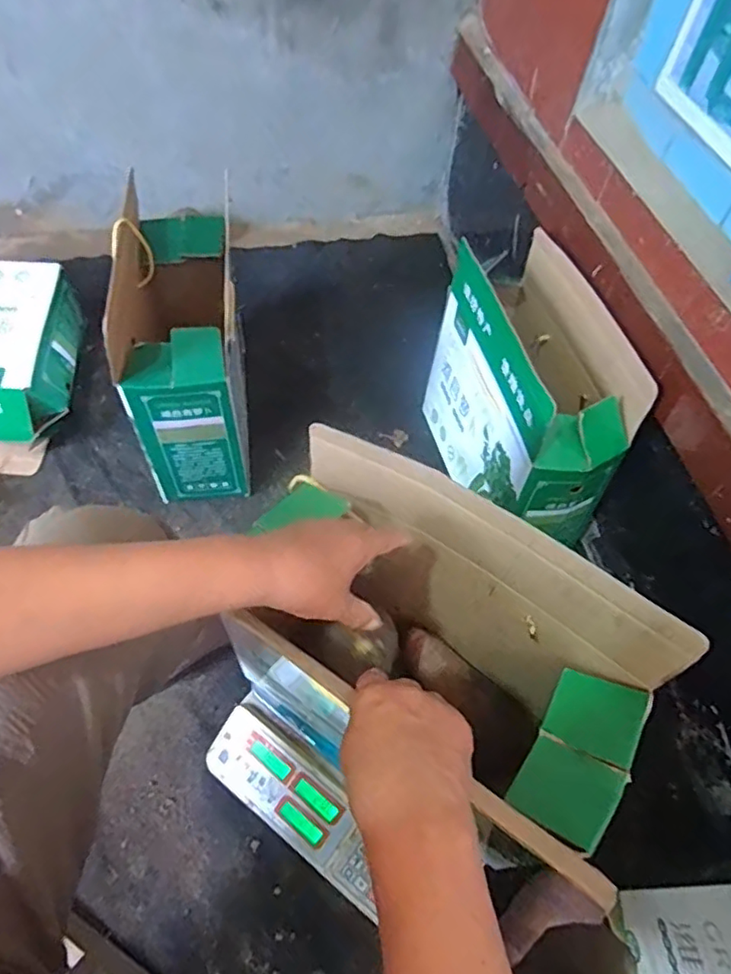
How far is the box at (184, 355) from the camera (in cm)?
92.6
